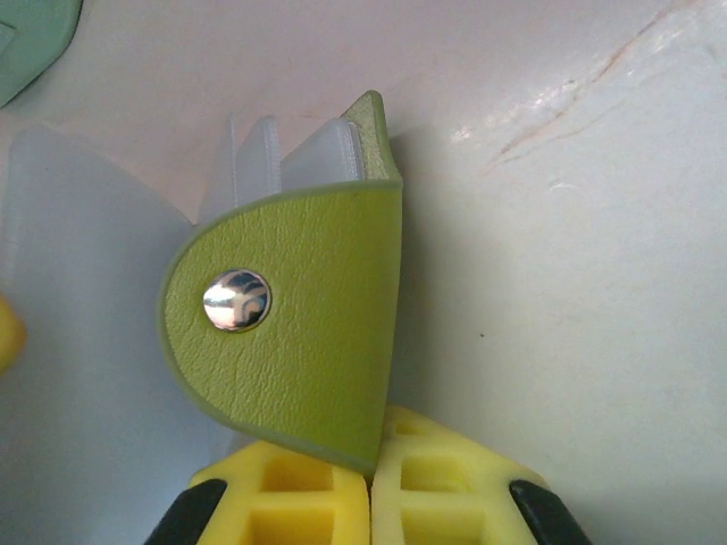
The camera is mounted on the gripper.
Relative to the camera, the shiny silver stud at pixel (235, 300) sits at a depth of 2.5 in.
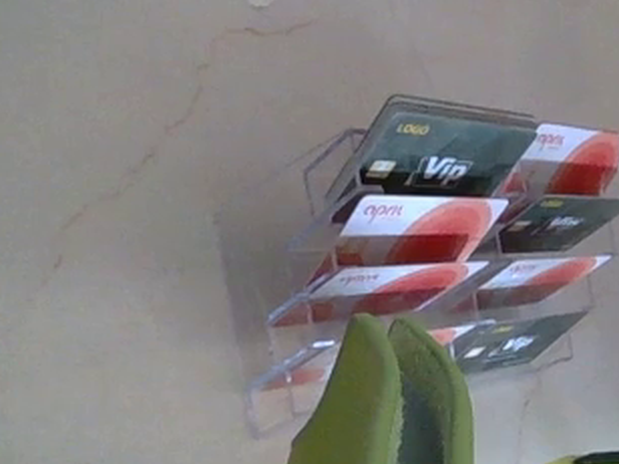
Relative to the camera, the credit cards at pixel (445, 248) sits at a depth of 13.5 in.
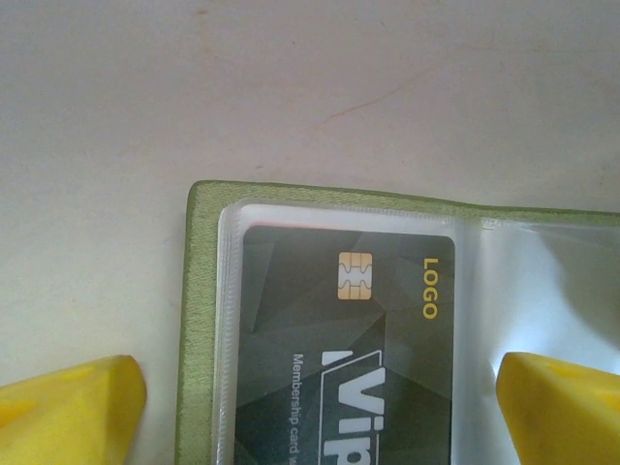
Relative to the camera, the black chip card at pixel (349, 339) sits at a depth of 3.4 in.
